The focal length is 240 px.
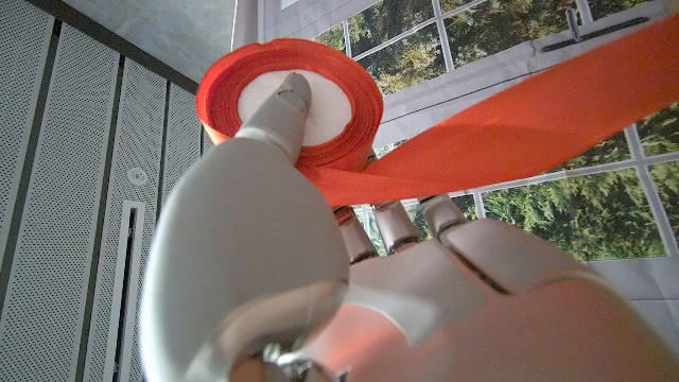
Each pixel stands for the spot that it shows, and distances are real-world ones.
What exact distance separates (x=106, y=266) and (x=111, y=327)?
0.210m

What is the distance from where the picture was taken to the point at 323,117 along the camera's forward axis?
0.125 meters

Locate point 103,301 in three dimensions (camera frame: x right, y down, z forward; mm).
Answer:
(-870, 363, 890)

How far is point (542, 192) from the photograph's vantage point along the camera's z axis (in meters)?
0.362

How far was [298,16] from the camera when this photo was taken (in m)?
0.674

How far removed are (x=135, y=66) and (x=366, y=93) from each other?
1.503m

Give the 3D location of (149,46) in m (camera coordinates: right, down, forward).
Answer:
(-0.908, -0.681, 1.158)

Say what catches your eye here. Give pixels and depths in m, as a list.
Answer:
- roll (331,110): 0.126 m

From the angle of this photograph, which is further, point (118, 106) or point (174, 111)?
point (174, 111)

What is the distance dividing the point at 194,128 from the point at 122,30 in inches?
18.43

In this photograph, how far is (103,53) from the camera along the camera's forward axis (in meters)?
1.035

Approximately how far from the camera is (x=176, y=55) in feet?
4.029

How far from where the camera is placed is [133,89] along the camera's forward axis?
1.112 meters

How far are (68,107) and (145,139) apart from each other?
25.8 centimetres

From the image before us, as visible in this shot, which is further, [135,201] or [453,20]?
[135,201]

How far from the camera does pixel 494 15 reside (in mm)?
434

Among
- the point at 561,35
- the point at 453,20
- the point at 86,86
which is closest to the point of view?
the point at 561,35

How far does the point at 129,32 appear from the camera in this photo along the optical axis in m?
1.086
